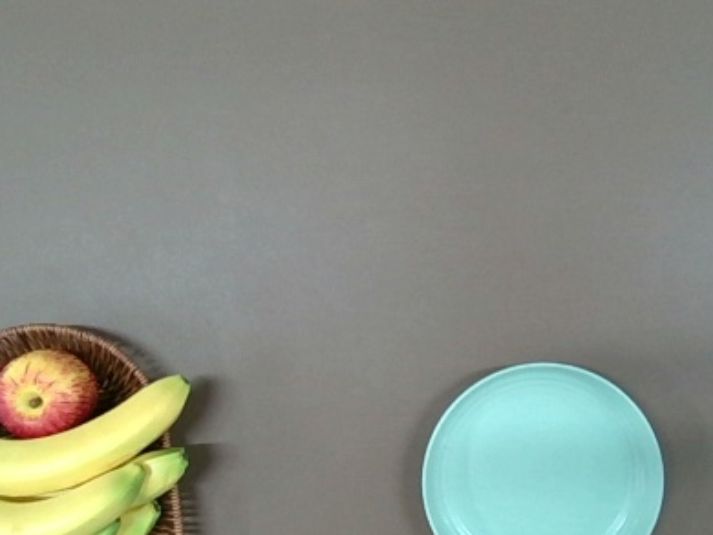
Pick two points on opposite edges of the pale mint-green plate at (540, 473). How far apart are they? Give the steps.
Actual size ≈ 19.9 cm
Edge pixels: (423, 481), (662, 481)
Size in pixels = 662 - 423 = 239 px
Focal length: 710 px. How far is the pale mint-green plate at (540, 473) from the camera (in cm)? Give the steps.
Distance from the camera = focal length × actual size / size in pixels = 710 × 19.9 / 239 = 59.1 cm
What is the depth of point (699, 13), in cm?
58.6
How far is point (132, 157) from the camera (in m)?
0.598
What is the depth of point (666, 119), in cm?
59.1
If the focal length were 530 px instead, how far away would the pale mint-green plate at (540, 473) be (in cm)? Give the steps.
Distance from the camera = focal length × actual size / size in pixels = 530 × 19.9 / 239 = 44.1 cm
